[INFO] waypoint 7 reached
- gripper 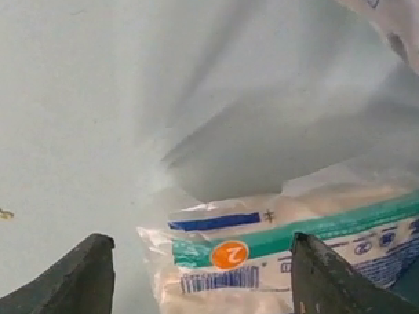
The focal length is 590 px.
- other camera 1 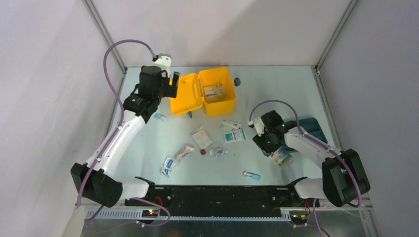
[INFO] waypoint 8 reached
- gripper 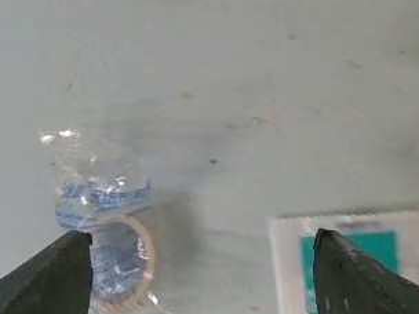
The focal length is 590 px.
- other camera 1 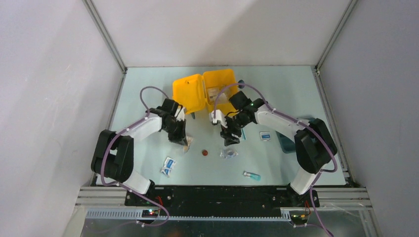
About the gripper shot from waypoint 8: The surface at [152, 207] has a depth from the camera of 23.3 cm.
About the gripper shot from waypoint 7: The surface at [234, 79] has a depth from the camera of 15.3 cm.
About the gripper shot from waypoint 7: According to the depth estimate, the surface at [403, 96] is 15.8 cm from the camera.
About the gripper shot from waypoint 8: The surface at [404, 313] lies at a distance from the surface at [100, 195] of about 16.2 cm.
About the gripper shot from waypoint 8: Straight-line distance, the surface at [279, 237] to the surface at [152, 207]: 5.1 cm.
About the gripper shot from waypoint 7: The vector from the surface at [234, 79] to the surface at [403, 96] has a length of 4.5 cm.
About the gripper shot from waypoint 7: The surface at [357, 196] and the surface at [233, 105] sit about 4.5 cm from each other.
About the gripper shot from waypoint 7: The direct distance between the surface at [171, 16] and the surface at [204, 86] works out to 2.0 cm.
